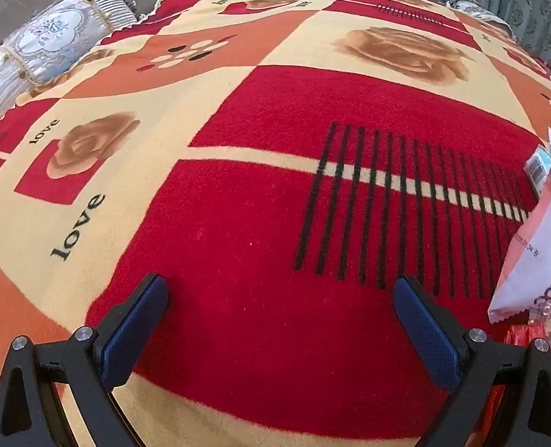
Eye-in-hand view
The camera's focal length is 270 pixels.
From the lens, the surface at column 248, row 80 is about 20.7 cm away.
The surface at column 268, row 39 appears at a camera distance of 27.1 cm.
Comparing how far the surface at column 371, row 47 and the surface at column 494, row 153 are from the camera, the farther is the surface at column 371, row 47.
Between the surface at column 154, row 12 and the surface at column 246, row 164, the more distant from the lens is the surface at column 154, row 12.
